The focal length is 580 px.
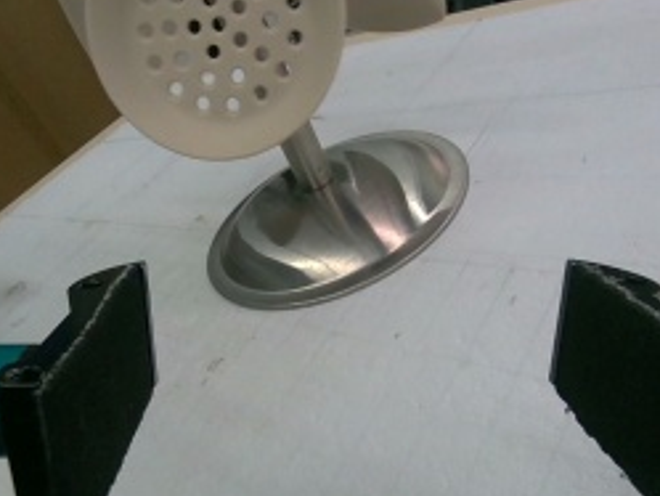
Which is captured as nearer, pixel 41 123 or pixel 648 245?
pixel 648 245

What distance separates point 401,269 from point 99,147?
475mm

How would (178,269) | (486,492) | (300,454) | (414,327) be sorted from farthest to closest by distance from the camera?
(178,269) → (414,327) → (300,454) → (486,492)

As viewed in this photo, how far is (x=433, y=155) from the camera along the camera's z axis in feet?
0.97

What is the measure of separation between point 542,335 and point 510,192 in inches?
3.42

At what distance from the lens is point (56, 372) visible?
68 mm

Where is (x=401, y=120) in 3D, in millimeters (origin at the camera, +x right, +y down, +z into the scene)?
(43, -77, 358)

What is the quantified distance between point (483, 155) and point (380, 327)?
117 millimetres

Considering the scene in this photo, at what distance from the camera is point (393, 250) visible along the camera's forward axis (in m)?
0.25

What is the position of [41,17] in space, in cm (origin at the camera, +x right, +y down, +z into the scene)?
(-94.3, -75.2, 184.7)

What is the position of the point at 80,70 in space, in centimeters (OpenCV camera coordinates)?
(-85.7, -61.0, 194.9)

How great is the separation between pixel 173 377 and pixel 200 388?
0.065 ft

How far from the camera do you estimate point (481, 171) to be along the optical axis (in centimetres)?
28.2

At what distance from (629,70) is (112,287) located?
0.30 m

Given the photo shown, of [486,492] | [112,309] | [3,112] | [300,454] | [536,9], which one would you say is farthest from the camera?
[3,112]

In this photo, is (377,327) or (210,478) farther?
(377,327)

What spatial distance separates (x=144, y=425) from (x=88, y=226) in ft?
0.81

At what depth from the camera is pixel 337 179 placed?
29.5 centimetres

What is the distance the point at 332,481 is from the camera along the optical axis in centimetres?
17.8

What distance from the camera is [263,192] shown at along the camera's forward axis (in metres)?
0.33

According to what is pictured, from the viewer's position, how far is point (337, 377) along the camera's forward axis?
0.695ft

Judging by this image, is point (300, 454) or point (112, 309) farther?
point (300, 454)

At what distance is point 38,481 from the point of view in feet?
0.21
